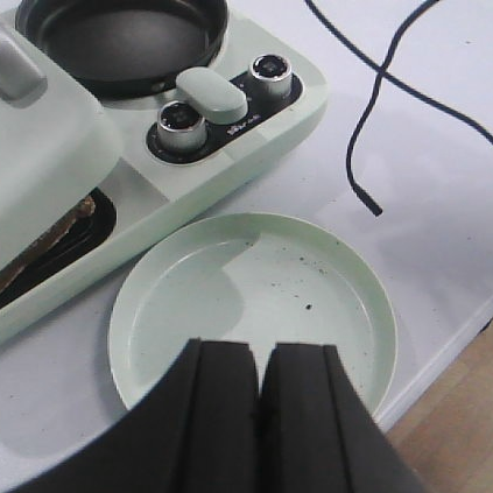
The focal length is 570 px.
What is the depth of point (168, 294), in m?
0.395
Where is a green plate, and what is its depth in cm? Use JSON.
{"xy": [260, 280], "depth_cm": 40.6}
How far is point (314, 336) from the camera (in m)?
0.384
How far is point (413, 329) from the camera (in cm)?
39.4
